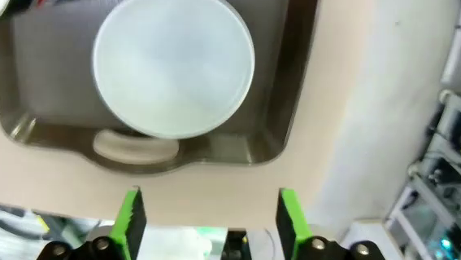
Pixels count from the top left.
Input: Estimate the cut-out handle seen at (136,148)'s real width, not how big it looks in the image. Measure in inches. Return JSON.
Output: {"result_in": 1.1}
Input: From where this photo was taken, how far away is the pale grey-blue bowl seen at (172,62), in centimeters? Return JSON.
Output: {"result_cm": 25.0}
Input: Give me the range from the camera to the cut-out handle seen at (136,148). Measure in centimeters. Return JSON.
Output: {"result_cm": 28.9}
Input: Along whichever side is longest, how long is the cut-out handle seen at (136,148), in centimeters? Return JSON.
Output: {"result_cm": 8.4}
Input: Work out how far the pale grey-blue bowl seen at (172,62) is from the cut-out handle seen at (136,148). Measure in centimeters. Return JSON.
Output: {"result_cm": 9.7}
